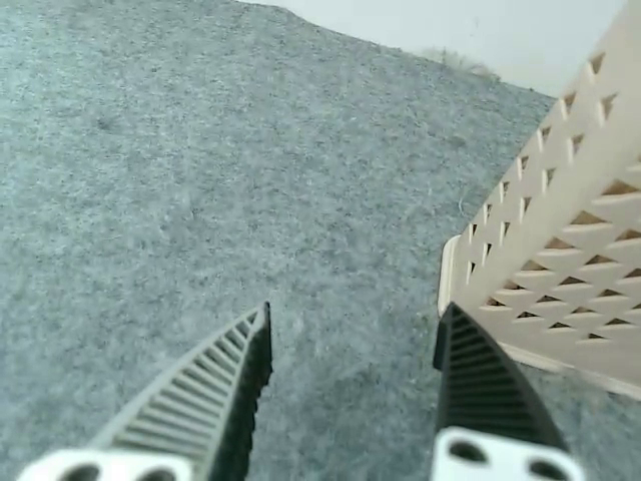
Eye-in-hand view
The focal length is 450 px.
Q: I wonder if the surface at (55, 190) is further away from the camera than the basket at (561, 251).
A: yes
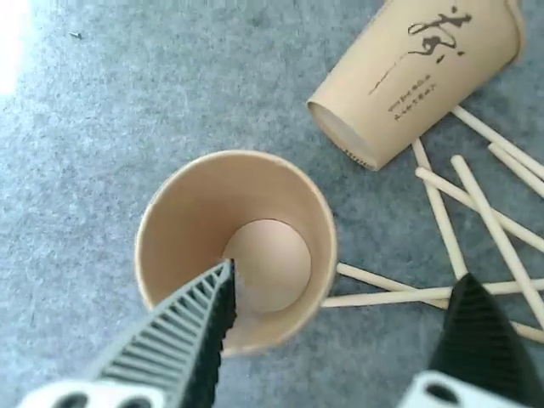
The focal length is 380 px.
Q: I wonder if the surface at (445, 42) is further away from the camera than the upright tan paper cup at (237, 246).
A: no
